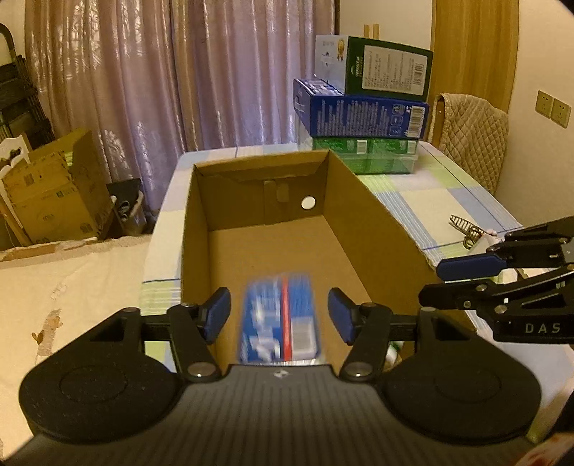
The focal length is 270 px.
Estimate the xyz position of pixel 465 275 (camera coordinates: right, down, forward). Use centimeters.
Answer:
(14.1, 3.7, 16.7)

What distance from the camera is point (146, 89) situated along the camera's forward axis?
3.993 ft

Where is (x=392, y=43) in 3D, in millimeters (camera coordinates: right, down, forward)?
(222, -366, 406)

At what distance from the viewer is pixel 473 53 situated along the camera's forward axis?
587mm

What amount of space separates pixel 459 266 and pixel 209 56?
1.450 metres

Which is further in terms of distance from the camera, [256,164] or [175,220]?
[175,220]

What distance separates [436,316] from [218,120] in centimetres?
153.9

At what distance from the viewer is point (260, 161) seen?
0.388 m

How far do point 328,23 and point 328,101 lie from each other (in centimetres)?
110.9

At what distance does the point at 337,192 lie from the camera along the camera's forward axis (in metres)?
0.402

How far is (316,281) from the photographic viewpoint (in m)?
0.368

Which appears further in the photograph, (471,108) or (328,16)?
(328,16)

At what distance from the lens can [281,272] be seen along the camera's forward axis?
383 mm

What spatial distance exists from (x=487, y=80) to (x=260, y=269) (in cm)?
103.6

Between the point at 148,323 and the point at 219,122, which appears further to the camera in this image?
the point at 219,122

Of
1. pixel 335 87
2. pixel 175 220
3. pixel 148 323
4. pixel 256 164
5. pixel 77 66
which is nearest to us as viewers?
pixel 148 323

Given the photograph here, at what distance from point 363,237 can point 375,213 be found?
52 millimetres

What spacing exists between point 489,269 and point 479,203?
1.635 ft

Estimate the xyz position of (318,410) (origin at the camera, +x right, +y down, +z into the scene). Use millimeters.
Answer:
(8, 39, 47)

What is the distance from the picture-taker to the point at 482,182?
841 mm

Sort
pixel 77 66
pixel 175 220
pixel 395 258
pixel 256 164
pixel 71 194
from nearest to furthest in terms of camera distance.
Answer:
pixel 395 258 → pixel 256 164 → pixel 175 220 → pixel 71 194 → pixel 77 66

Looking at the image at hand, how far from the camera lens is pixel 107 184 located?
59.98 inches

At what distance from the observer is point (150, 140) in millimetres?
1421
